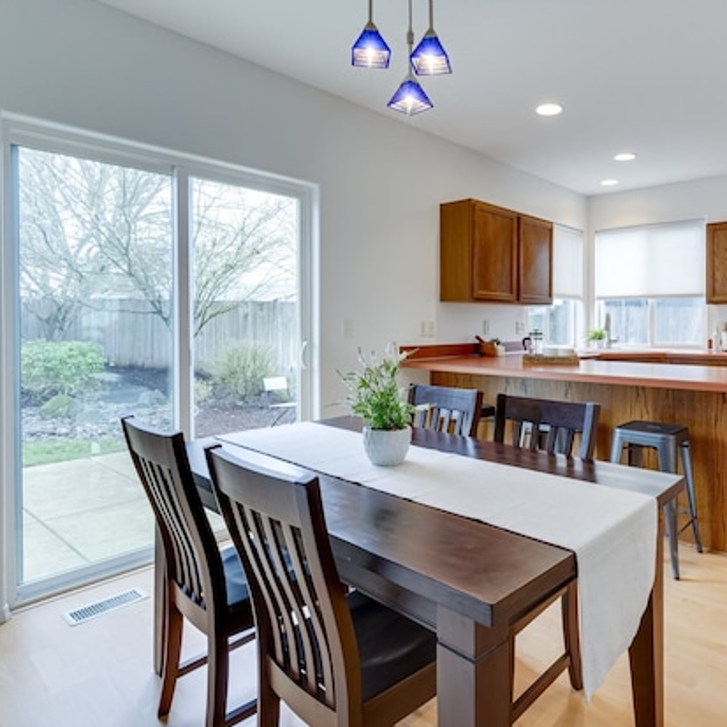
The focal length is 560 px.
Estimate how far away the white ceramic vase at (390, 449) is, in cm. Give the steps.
Edge pixels: (362, 445), (410, 445)
True size ~ 15.2 cm
Size in pixels = 410 - 362 = 48 px
Distance from the camera = focal length * true size / size in pixels = 560 * 15.2 / 48 = 177.3 cm
